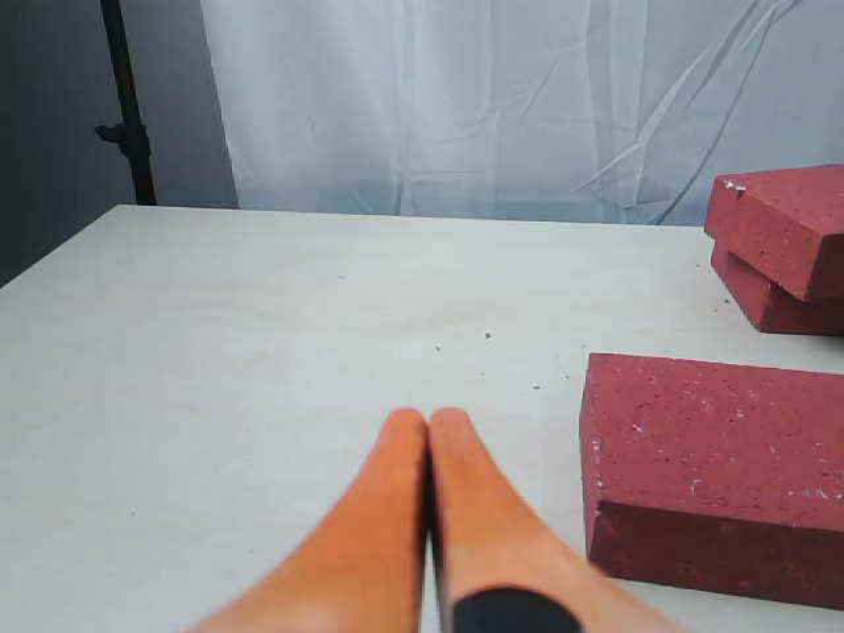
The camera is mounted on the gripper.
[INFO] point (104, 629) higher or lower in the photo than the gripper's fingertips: lower
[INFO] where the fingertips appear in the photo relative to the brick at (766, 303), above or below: below
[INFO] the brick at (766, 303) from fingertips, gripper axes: right: 25.4 centimetres, then down: 11.0 centimetres, then forward: 34.8 centimetres
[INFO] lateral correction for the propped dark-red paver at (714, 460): right
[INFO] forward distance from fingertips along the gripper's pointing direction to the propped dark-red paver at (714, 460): 16.0 centimetres
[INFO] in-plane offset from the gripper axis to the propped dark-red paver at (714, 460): right: 13.7 centimetres, then down: 11.4 centimetres
